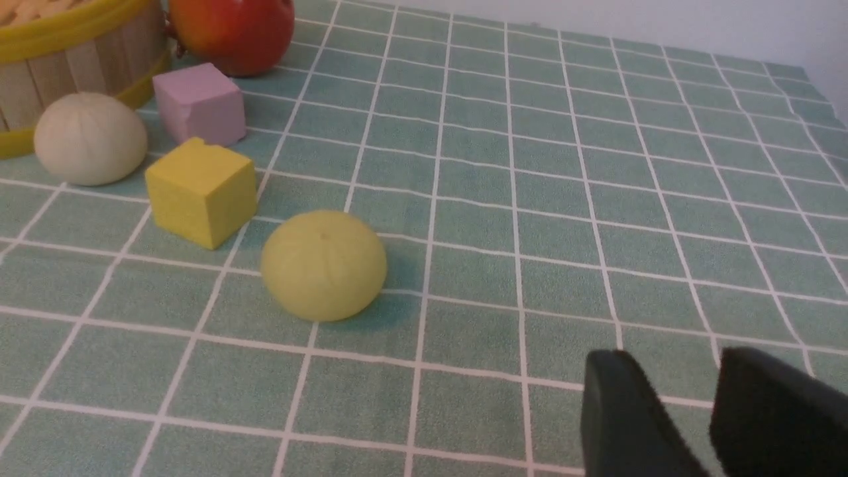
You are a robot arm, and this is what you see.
Before I do anything, I need to know how wide the yellow cube @ (x=201, y=177) is. Answer in cm.
5.4 centimetres
what is distance of the yellow cube @ (x=201, y=177) to the camera
Answer in cm.
28.1 centimetres
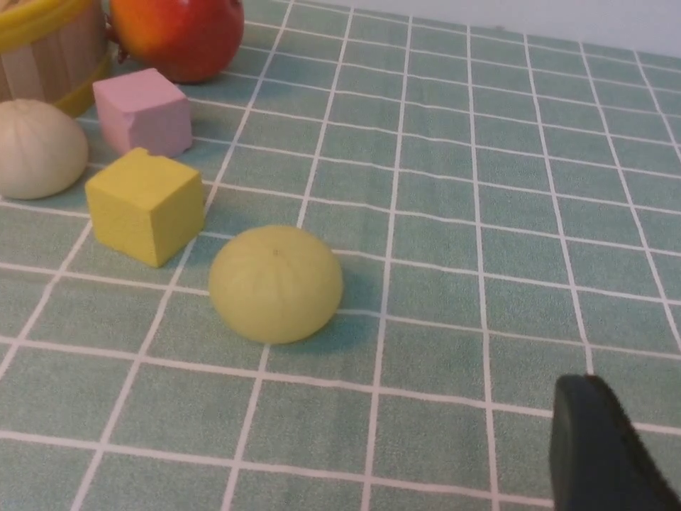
what is distance of the yellow cube @ (x=143, y=194) to the camera
Answer in cm.
28.1 centimetres
